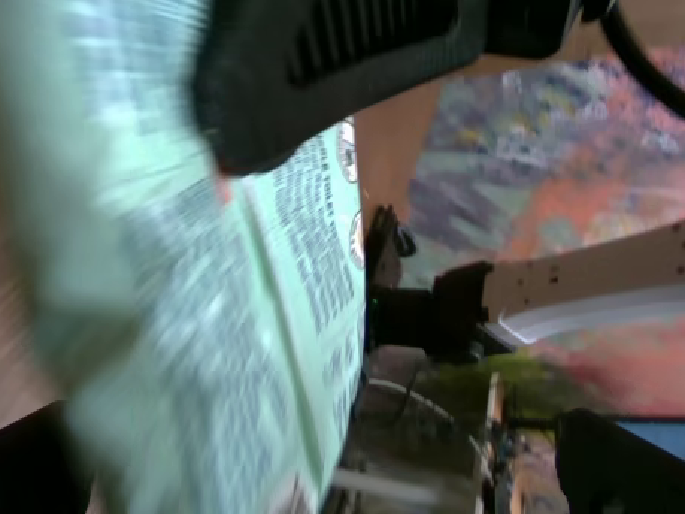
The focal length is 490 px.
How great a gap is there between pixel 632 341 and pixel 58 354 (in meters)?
1.424

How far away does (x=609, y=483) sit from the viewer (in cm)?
8.1

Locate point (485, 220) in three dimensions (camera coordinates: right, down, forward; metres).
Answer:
(0.317, -0.081, 1.093)

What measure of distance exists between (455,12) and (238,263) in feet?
0.230

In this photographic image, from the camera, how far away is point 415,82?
97 millimetres

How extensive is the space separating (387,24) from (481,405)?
1.427 metres

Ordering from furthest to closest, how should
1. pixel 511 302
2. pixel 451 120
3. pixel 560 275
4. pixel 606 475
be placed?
pixel 451 120
pixel 511 302
pixel 560 275
pixel 606 475

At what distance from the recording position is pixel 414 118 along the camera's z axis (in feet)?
2.398

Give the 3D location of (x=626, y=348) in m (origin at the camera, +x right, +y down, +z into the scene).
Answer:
(0.721, 0.234, 1.259)

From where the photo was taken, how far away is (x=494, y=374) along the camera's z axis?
1.462 meters

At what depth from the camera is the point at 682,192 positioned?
900 mm

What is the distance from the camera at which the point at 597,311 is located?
367mm

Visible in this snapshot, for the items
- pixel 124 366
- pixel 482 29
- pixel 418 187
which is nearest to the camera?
pixel 124 366

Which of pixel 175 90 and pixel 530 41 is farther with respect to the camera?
pixel 530 41

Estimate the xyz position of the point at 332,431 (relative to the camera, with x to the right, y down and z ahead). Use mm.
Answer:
(-2, 32, 90)

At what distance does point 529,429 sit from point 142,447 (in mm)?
1713

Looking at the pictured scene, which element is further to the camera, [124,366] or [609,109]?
[609,109]

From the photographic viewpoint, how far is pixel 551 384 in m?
1.462

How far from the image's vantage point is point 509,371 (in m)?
1.480

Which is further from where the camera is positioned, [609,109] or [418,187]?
[418,187]

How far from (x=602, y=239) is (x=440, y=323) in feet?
2.359

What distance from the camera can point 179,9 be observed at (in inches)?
2.01
